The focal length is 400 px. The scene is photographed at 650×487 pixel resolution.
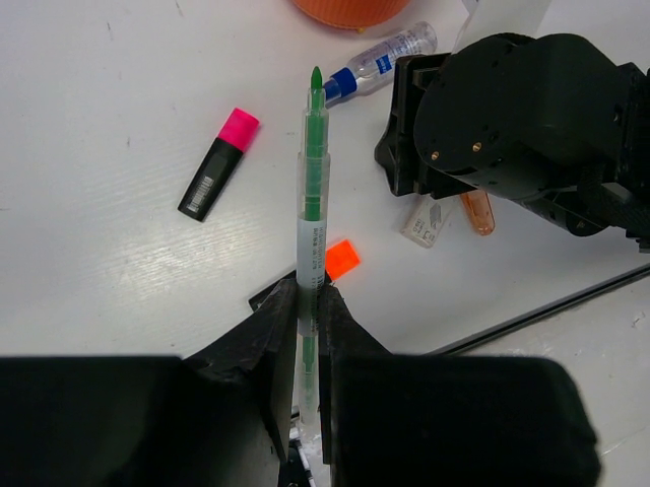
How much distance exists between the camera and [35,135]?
13.32 inches

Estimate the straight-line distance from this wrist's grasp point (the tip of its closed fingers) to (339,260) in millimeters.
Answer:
209

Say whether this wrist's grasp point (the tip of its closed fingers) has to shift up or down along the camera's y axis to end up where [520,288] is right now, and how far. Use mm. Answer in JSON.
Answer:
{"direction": "down", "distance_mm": 25}

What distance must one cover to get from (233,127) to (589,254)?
1.244 ft

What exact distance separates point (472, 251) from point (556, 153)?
0.244m

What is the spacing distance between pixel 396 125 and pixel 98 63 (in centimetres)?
26.8

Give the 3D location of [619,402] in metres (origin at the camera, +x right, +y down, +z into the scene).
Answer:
(0.302, 0.160, 0.406)

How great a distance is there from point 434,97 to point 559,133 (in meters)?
0.060

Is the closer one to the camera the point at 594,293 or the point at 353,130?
the point at 353,130

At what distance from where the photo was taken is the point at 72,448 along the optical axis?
0.029 meters

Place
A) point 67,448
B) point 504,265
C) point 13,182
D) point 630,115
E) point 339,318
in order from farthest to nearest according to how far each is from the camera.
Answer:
point 504,265, point 13,182, point 630,115, point 339,318, point 67,448

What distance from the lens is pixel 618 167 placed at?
15.9 centimetres

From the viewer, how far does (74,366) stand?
33mm

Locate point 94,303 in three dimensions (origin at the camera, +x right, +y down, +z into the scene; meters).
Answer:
(-0.197, 0.048, 0.338)

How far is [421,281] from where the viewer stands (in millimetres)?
383

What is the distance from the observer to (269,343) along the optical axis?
0.087m

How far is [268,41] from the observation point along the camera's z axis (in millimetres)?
373

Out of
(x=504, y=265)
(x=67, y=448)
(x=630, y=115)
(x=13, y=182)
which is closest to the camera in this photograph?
(x=67, y=448)

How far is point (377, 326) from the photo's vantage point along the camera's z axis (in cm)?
37.4

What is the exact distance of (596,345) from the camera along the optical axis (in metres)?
0.404

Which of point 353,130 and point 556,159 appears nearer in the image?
point 556,159

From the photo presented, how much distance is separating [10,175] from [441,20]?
42.5cm

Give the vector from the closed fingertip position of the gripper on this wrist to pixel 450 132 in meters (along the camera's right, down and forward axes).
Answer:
(0.060, -0.066, 0.022)

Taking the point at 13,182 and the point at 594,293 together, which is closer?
the point at 13,182

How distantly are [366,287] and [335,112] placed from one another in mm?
169

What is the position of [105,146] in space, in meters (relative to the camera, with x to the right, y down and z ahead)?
(-0.193, -0.088, 0.346)

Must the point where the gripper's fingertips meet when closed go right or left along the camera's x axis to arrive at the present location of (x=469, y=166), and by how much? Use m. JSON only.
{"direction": "right", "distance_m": 0.065}
